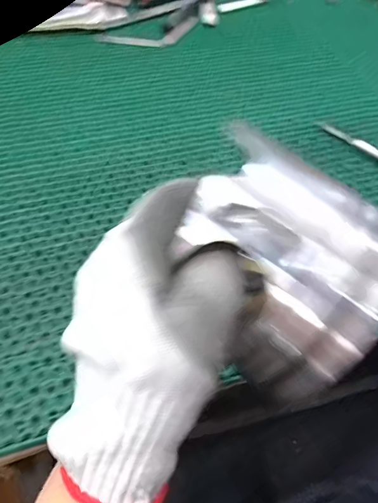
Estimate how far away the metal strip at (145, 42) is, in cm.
55.7
